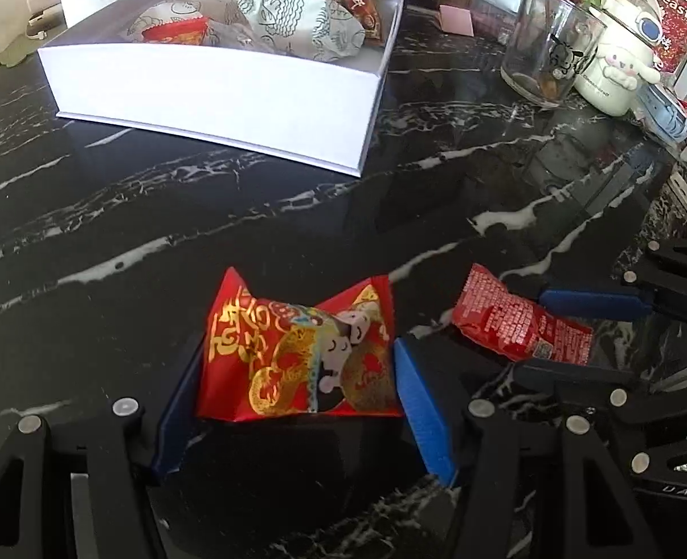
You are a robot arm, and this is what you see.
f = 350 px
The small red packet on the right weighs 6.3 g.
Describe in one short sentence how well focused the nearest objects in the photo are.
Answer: The nearest objects are reasonably sharp, with printed details on the packaging visible.
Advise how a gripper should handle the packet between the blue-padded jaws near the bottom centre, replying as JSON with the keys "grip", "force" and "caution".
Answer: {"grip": "hold it by opposite sides", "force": "gentle", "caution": "avoid crushing the contents or tearing the wrapper"}
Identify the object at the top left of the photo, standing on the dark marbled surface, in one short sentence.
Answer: It is an open white box with wrapped items inside.
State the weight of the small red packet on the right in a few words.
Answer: 6.3 g
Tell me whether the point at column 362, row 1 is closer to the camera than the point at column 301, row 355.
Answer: no
